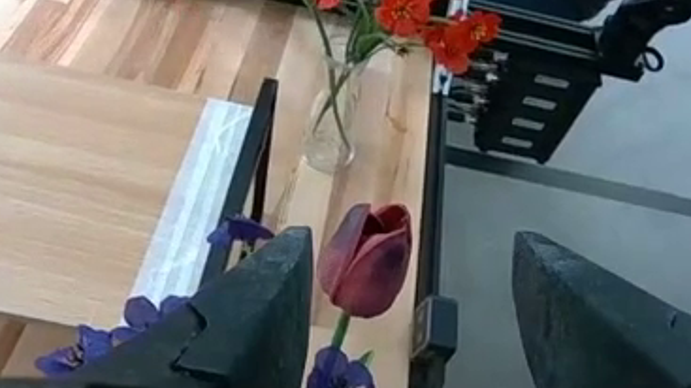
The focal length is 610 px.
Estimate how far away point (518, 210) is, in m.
1.772
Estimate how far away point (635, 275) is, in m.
1.698
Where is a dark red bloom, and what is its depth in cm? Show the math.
Location: (405, 2)
Edges: (381, 0), (428, 12)
Apparent size = √((428 − 381)² + (12 − 0)²) = 49 px
True size ≈ 3.3 cm
Distance from the camera = focal length × true size ÷ apparent size = 610 × 3.3 ÷ 49 = 41.1 cm
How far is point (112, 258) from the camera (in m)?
0.379
